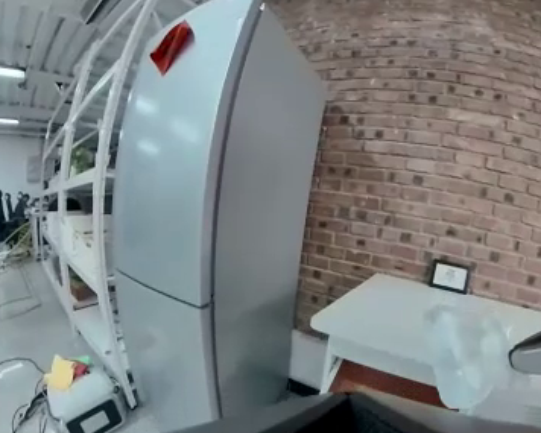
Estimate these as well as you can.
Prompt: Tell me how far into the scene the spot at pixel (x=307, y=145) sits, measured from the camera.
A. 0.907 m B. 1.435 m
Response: A

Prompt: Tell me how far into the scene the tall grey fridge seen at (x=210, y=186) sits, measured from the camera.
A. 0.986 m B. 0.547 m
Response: B

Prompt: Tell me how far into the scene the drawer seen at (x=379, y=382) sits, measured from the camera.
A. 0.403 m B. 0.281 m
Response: A

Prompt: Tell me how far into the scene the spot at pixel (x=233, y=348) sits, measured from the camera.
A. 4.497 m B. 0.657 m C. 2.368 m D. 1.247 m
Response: B

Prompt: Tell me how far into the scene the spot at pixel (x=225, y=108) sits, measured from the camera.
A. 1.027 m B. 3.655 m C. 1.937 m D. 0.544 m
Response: D

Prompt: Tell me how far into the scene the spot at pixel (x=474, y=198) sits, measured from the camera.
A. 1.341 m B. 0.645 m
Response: B

